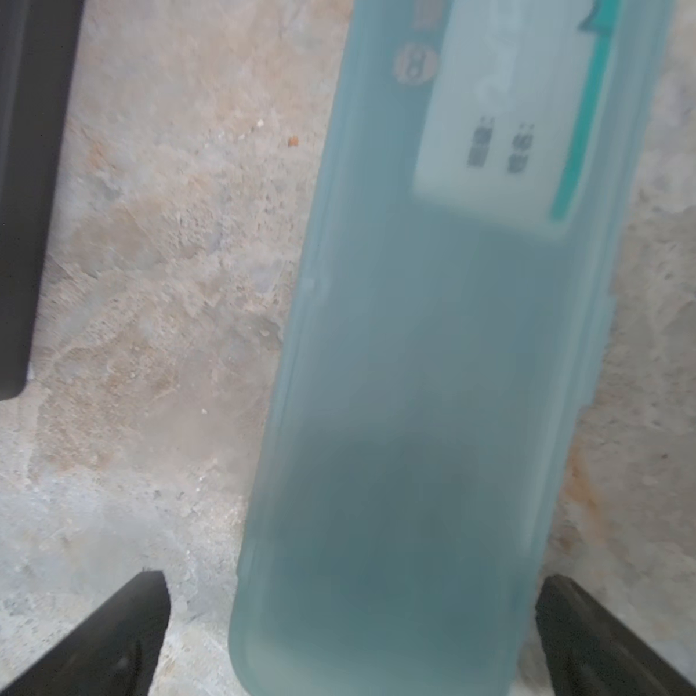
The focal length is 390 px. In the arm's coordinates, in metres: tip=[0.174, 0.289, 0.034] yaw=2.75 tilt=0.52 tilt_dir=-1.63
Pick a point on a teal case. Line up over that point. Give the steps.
Teal case: pixel (455, 305)
Going straight down, the gripper lands at: (385, 543)
Error right in the picture ≈ 0.020 m
Error up in the picture ≈ 0.067 m
Picture right, in the arm's axes = (cos(yaw), sin(yaw)) = (cos(2.75), sin(2.75)) = (-0.924, 0.382)
Picture up, in the arm's axes = (-sin(yaw), cos(yaw)) = (-0.382, -0.924)
Move = error right * picture right + error up * picture up = 0.020 * (-0.924, 0.382) + 0.067 * (-0.382, -0.924) = (-0.044, -0.054) m
New position = tip + move = (0.174, 0.289) + (-0.044, -0.054) = (0.130, 0.235) m
Distance to move = sqrt((-0.044)^2 + (-0.054)^2) = 0.070 m
Lined up to begin with (within 0.02 m)? 0.070 >= 0.02, so no
